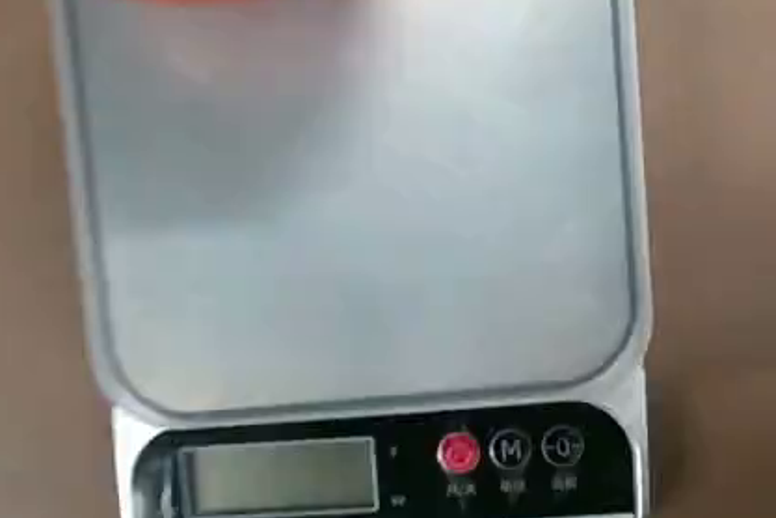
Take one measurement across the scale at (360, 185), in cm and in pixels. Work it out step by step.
Actual span ~ 14.1 cm
Edge pixels: (81, 263), (645, 220)
Span in the image = sqrt((645 - 81)**2 + (263 - 220)**2) = 566 px
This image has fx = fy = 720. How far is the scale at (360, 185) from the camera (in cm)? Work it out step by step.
Distance from the camera = focal length * actual span / span in the image = 720 * 14.1 / 566 = 17.9 cm
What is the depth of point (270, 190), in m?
0.178
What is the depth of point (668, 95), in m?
0.213
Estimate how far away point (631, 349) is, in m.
0.182
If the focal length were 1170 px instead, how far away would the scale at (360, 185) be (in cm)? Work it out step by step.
Distance from the camera = focal length * actual span / span in the image = 1170 * 14.1 / 566 = 29.1 cm
